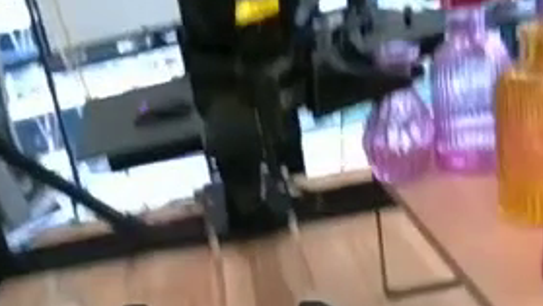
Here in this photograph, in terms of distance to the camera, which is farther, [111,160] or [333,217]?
[111,160]

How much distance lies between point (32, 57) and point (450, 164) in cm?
323.1

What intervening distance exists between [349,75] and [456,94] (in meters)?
0.087

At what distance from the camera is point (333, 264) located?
0.750 meters

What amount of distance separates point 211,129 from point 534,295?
48.9 cm

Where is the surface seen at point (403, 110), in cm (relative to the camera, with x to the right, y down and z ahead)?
(10.6, -3.3, 55.1)

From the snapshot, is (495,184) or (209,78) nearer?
(495,184)

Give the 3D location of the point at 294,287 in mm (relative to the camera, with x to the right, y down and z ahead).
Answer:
(25, 152, 713)

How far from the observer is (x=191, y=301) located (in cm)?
71.7

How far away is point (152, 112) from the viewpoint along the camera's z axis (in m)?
1.365

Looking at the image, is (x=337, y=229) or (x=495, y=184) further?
(x=337, y=229)

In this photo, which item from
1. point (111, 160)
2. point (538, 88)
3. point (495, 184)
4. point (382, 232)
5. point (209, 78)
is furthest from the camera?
point (111, 160)

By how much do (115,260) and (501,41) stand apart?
1.828ft

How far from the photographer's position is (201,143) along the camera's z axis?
118.0 cm

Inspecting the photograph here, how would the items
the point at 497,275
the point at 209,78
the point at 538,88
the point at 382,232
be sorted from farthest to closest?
the point at 382,232 → the point at 209,78 → the point at 538,88 → the point at 497,275

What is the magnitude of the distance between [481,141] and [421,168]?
5.1cm

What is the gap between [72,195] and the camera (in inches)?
32.53

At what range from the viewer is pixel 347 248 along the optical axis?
782mm

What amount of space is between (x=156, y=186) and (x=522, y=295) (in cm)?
81.5

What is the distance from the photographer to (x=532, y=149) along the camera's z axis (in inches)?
17.46

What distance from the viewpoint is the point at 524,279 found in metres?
0.394

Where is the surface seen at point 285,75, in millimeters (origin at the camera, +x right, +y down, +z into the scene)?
(8, -60, 516)

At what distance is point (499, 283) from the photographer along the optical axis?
39.3 centimetres
